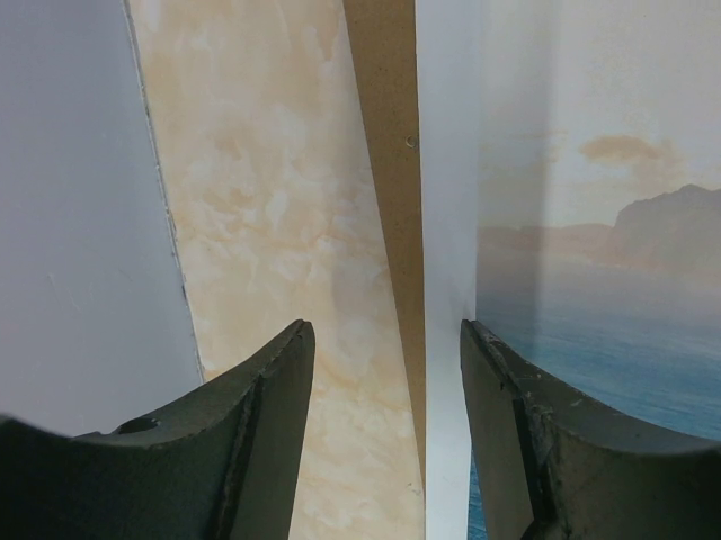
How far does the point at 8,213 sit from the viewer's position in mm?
207

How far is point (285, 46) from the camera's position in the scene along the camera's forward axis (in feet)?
0.500

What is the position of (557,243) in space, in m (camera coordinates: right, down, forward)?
(0.054, -0.007, 0.130)

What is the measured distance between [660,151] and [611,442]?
83 mm

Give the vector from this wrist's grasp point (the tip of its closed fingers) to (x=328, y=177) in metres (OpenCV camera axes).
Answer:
(-0.019, -0.050, 0.011)

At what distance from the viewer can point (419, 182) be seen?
0.145 metres

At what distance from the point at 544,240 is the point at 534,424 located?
6.8 centimetres

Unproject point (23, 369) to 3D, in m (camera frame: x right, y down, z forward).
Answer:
(-0.147, 0.044, 0.220)

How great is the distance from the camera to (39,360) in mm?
226

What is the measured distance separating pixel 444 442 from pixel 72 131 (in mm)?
210

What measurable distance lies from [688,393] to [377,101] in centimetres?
11.8

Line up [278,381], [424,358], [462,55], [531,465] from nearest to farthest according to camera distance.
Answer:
[531,465] < [278,381] < [462,55] < [424,358]

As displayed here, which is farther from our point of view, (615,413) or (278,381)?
(278,381)

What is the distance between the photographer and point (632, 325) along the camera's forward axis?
0.127 meters

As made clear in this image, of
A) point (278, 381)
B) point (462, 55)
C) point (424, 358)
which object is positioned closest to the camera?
point (278, 381)

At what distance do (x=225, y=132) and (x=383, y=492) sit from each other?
151 millimetres

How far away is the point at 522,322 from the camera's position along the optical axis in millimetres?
142

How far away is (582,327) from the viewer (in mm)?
134

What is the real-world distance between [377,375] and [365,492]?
0.058 meters

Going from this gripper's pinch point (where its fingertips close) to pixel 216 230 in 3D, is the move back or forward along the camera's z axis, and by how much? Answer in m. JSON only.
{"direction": "forward", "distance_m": 0.044}

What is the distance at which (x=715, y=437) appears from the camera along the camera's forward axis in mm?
124

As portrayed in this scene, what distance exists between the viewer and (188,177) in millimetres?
191

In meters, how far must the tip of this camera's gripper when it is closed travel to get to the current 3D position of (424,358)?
0.023

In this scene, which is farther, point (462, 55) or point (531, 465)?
point (462, 55)

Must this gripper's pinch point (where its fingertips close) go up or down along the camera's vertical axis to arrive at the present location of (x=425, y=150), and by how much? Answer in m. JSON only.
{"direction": "up", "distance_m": 0.054}

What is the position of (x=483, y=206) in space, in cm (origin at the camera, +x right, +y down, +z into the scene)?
(3.5, -1.8, 13.7)

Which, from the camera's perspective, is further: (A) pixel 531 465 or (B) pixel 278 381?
(B) pixel 278 381
